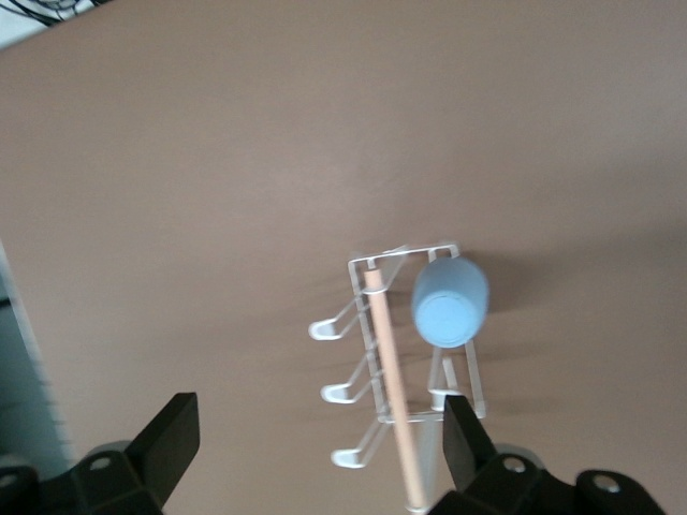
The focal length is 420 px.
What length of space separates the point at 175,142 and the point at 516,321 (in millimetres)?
507

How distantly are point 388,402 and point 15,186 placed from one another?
0.671 m

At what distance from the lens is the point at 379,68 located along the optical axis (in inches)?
19.03

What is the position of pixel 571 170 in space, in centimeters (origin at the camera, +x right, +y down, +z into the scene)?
(24.7, -10.1, 45.3)

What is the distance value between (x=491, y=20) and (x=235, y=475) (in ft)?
2.376

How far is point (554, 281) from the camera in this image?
0.481 metres

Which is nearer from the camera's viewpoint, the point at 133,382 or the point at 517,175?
the point at 517,175

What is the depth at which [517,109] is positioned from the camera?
1.494 ft

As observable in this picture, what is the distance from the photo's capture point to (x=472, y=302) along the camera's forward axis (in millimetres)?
356

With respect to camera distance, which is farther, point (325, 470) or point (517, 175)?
point (325, 470)

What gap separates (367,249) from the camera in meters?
0.532

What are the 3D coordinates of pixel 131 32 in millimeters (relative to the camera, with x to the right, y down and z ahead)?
(-291, -310, 556)

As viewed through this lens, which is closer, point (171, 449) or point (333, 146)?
point (171, 449)

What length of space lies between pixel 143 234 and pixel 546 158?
0.552 metres

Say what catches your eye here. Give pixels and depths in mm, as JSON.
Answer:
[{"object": "rack", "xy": [394, 366], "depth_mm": 371}]

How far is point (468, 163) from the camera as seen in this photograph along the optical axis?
48.0 centimetres

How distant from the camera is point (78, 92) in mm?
595

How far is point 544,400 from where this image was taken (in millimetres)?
512
